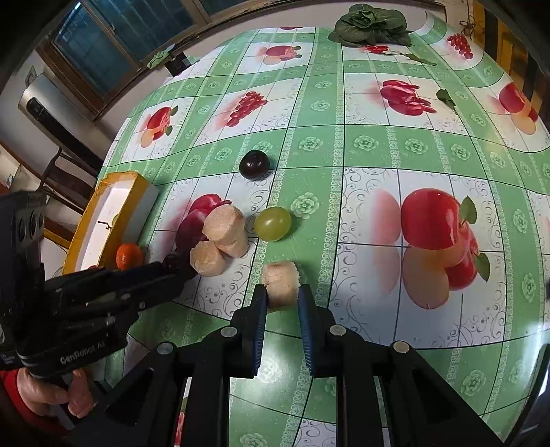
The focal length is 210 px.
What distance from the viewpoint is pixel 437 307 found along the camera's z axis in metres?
0.105

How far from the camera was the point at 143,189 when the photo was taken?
217 mm

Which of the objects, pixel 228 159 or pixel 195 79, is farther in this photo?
pixel 195 79

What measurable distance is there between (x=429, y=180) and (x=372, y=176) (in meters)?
0.050

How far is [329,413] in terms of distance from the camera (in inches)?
3.91

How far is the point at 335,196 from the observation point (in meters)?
0.160

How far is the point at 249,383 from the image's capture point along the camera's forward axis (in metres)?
0.123

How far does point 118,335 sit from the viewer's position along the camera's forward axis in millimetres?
82

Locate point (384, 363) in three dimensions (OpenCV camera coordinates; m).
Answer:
(0.039, 0.048, 0.062)

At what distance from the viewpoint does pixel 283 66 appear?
294mm

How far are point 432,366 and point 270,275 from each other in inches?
4.85

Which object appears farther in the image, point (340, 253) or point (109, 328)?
point (340, 253)

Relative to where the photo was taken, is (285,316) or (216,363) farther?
(285,316)

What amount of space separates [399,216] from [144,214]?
0.273 m

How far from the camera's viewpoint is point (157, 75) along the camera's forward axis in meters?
0.959

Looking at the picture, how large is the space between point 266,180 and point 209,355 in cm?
15.6

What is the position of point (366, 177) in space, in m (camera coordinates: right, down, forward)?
(0.070, -0.047, 0.157)

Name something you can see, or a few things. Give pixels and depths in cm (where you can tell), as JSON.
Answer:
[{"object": "red sleeve", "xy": [23, 400]}, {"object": "pale fruit chunk", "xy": [279, 285], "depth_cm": 11.5}]
